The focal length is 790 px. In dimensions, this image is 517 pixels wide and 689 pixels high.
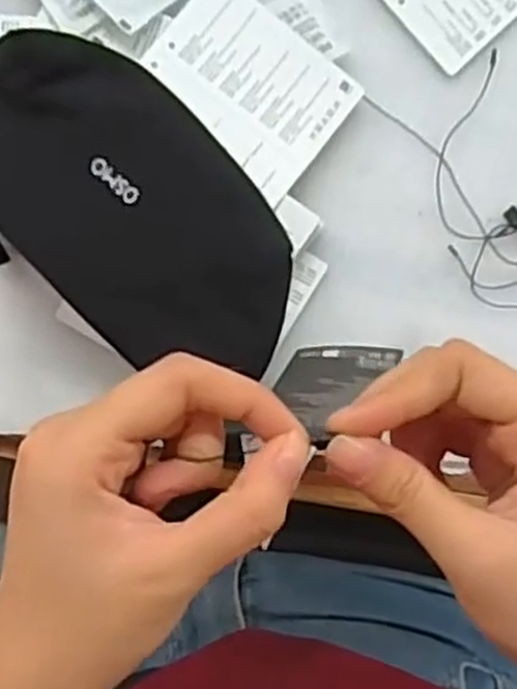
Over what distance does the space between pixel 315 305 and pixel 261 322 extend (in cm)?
7.2

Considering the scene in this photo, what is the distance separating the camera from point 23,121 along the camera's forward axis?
35.3 centimetres

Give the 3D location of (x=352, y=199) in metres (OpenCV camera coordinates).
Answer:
(0.048, -0.070, 0.396)

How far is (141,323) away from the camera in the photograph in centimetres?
34.7

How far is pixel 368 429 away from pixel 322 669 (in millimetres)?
146

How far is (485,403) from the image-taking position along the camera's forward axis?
235 mm

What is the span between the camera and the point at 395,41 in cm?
40.4

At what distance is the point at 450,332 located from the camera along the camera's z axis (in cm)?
39.4

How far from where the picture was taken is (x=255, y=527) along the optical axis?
22.2cm

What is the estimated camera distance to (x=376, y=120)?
39.8cm

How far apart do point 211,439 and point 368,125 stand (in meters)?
0.22

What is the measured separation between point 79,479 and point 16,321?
19.4 cm

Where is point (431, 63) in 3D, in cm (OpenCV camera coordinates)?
(8.8, -13.9, 40.4)

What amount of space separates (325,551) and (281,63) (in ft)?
0.85

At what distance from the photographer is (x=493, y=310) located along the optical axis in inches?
15.57

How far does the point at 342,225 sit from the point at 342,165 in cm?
2.9

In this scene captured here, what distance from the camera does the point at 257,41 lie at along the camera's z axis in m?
0.40

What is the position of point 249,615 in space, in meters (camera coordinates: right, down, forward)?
(-0.004, 0.134, 0.380)
